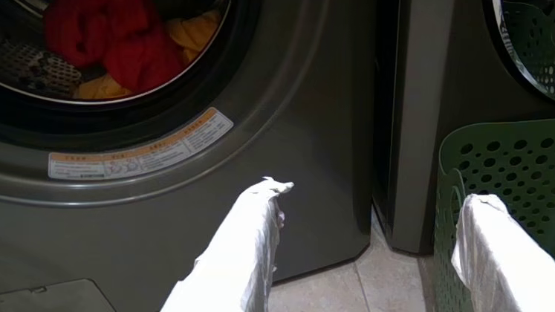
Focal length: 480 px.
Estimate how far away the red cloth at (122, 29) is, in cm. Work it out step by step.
Physical size ≈ 14.7 cm
Edges: (58, 54), (158, 16)
Apparent size = √((158 - 58)² + (54 - 16)²) = 107 px
Depth = focal length × physical size / apparent size = 480 × 14.7 / 107 = 65.9 cm
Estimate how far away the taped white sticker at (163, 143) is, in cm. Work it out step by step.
Physical size ≈ 23.6 cm
Edges: (50, 177), (232, 124)
Apparent size = √((232 - 50)² + (177 - 124)²) = 190 px
Depth = focal length × physical size / apparent size = 480 × 23.6 / 190 = 59.6 cm
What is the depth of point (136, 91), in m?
0.704
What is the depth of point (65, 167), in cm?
60.2
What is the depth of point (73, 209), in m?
0.622
